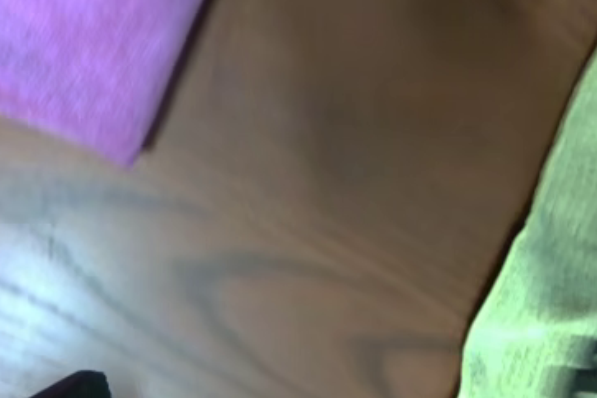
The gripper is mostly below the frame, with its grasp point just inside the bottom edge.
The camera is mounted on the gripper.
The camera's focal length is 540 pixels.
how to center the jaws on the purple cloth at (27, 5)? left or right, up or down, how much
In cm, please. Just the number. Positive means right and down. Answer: -14.1, -4.9
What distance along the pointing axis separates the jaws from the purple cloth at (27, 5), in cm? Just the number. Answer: 17.6
